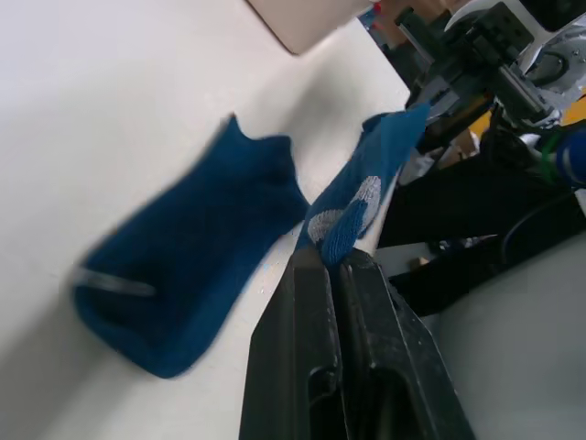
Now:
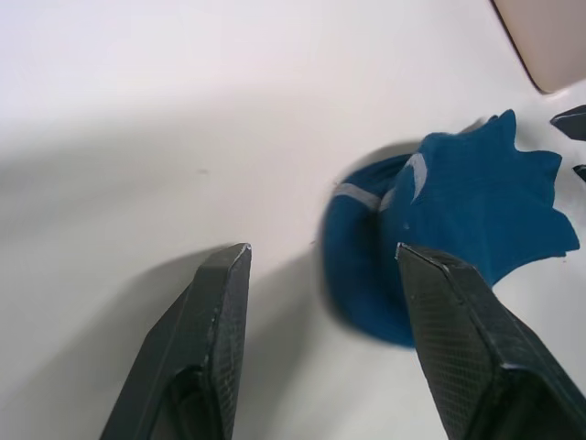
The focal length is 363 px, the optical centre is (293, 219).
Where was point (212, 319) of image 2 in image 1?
on the gripper
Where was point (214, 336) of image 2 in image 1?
on the gripper
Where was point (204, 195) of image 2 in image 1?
out of view
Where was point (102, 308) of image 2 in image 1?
out of view
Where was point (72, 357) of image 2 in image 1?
out of view
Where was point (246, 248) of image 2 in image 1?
on the gripper
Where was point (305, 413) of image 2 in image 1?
out of view
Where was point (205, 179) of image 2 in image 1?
out of view
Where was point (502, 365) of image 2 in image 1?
on the gripper
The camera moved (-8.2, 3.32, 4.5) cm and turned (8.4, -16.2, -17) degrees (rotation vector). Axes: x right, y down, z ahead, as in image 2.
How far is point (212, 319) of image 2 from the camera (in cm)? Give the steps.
Same point in image 1: it moves with the camera, so can't triangulate
Depth by eye ~ 6.4 cm
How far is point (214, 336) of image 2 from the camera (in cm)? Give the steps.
Same point in image 1: it moves with the camera, so can't triangulate
Depth by eye ~ 6.2 cm
